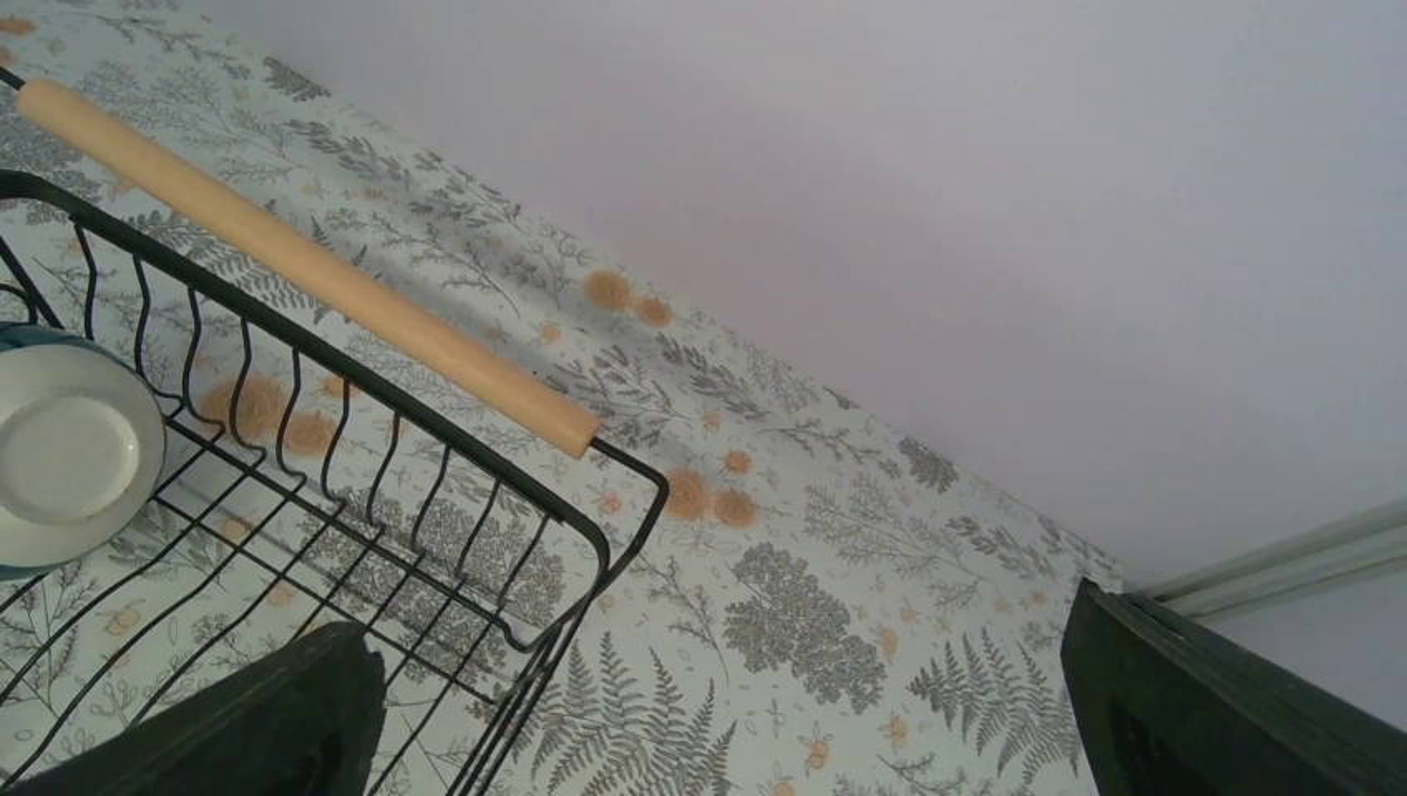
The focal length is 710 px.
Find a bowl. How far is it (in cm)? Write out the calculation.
Location: (80, 413)
Endpoints: (82, 339), (82, 554)
Size in the image = 554 − 339 = 215 px
Actual size ≈ 9.4 cm
Distance = focal length × actual size ÷ size in the image = 710 × 9.4 ÷ 215 = 31.0 cm
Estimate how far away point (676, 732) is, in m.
0.418
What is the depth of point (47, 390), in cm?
28.6
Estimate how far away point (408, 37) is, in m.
0.513
